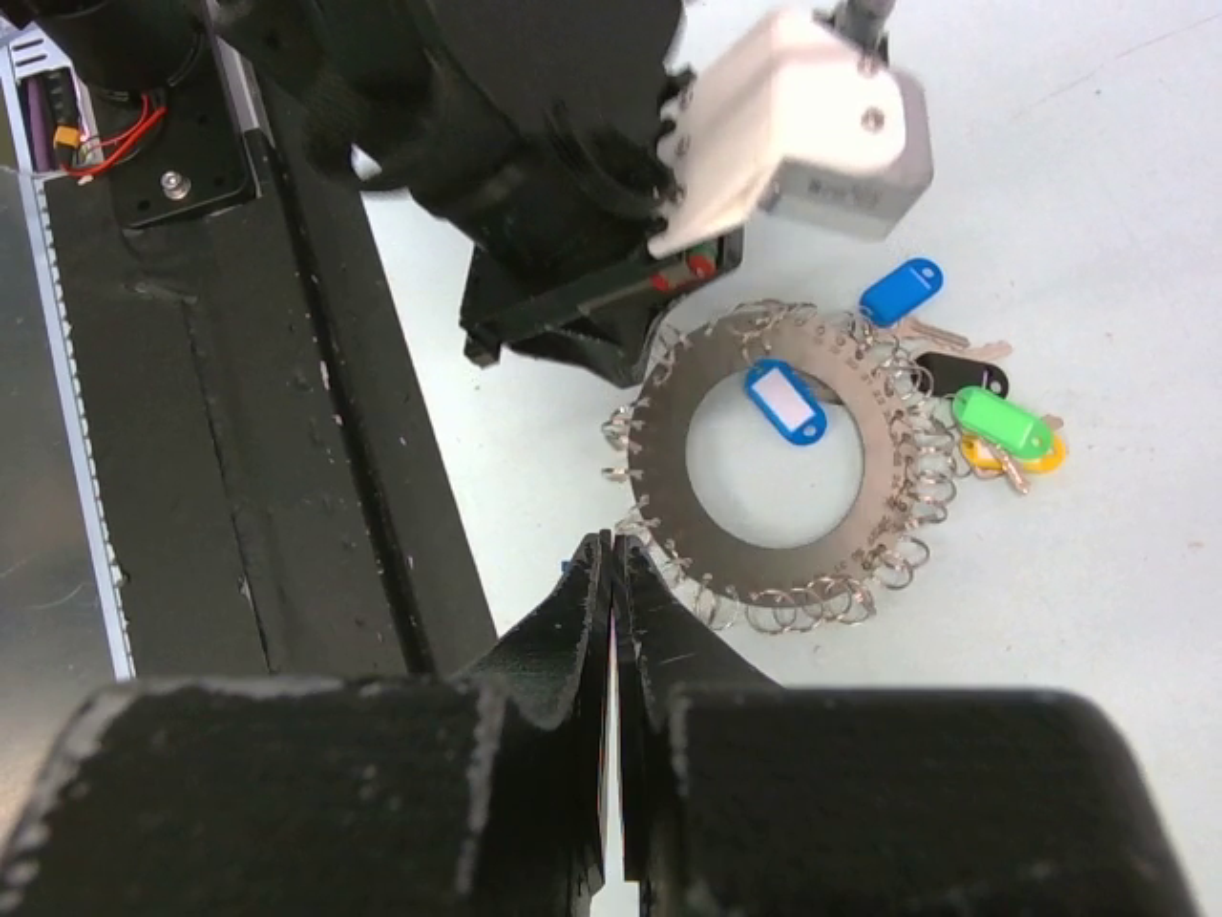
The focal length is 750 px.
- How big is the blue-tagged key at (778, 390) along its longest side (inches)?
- I'd say 1.9in.
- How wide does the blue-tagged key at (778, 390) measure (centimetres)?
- I'd estimate 2.6cm.
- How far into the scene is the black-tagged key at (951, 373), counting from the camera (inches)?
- Somewhere near 14.5in.
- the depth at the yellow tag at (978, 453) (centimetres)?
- Its depth is about 36.0cm.
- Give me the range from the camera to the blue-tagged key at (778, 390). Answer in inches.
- About 14.2in from the camera.
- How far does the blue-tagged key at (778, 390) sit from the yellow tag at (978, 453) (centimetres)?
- 10.2cm or so.
